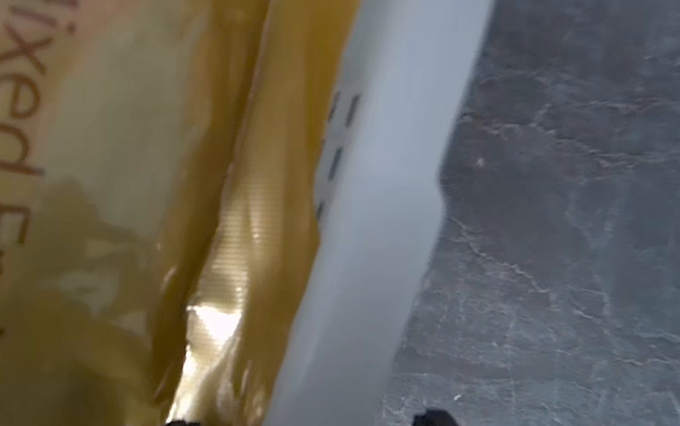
1. How far is the spot at column 664, row 208 from the spot at column 650, row 145? Answer in centimeters. Leave out the unit.
2.4
2. Between the spot at column 647, row 104 and the spot at column 646, row 190, how far is it? Answer in centimeters. Leave out the unit.
3.0
3. Can you tell how far the spot at column 524, row 126 is from the camera? Answer in centimeters. Leave out the unit.
18.9
4. The spot at column 678, row 124 is how far from the camera? Answer in centimeters. Leave out the unit.
19.3
5. Estimate how far from the lens the spot at column 647, row 104 is. Answer in centimeters. Leave out the unit.
19.1
6. From the camera, how far is the spot at column 650, row 145? Answer in centimeters. Leave out the unit.
19.3
7. Is the spot at column 646, row 190 at less than 10 centimetres from the camera?
Nope
